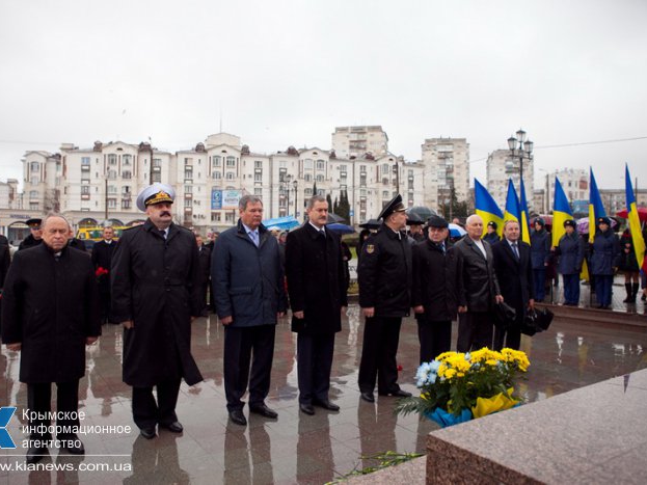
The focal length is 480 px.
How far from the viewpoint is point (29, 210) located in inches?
2982

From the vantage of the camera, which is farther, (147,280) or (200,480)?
(147,280)

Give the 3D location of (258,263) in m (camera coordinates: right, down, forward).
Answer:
(-0.65, 0.21, 4.81)

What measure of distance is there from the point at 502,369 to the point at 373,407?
1821 millimetres

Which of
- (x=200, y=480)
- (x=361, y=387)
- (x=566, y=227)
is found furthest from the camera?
(x=566, y=227)

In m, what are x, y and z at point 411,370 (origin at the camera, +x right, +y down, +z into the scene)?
(1.19, 1.72, 6.54)

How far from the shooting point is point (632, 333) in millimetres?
9301

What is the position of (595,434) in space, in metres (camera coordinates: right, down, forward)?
(1.40, 0.99, 2.51)

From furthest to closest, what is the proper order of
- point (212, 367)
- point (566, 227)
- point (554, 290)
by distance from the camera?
1. point (554, 290)
2. point (566, 227)
3. point (212, 367)

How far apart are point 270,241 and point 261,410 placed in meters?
1.68

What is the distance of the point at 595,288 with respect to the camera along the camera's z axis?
11878 millimetres

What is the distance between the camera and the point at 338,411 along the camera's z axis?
486 cm

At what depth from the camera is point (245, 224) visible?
490cm

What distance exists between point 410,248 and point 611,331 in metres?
6.25

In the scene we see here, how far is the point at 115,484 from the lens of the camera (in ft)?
11.0

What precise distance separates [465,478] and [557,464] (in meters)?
0.42

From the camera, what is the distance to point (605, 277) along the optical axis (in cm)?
1124

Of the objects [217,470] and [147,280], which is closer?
[217,470]

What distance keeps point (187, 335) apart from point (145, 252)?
0.84 metres

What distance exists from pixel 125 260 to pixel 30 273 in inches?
28.4

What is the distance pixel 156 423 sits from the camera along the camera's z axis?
4302 mm

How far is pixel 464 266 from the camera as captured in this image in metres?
6.21
